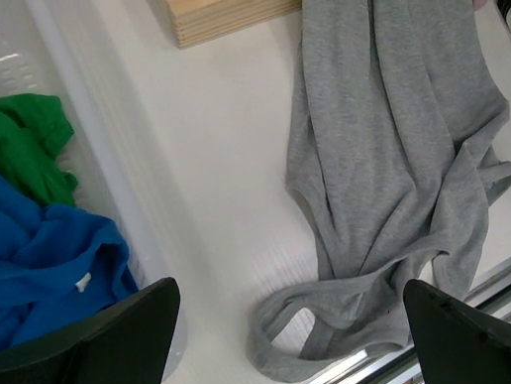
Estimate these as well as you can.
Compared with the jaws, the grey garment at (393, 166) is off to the right.
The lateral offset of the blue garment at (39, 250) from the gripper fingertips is 17.8 centimeters left.
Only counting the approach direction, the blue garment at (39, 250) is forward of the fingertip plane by 8.3 centimeters.
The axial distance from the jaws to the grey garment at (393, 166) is 24.0 centimeters.
